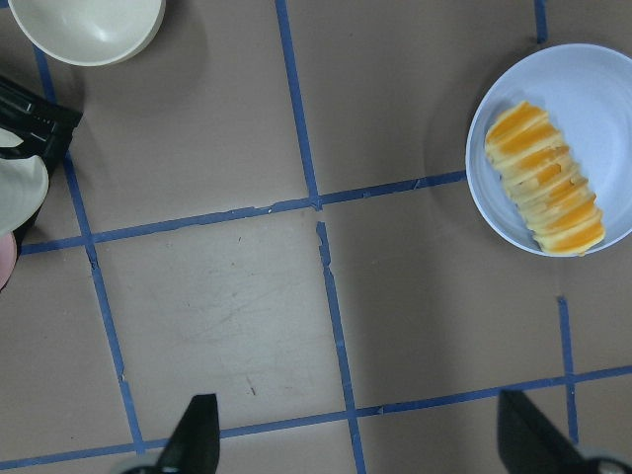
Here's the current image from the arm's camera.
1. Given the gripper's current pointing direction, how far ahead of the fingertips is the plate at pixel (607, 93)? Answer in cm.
30.8 cm
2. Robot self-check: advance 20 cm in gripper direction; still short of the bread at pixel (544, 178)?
yes
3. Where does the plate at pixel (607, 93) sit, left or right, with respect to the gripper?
right
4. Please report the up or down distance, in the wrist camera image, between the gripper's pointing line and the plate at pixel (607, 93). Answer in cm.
up 16.6 cm
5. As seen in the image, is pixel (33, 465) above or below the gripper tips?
below
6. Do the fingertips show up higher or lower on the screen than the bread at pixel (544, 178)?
lower
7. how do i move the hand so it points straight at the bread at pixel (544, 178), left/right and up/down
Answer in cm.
right 19.1 cm / up 8.3 cm
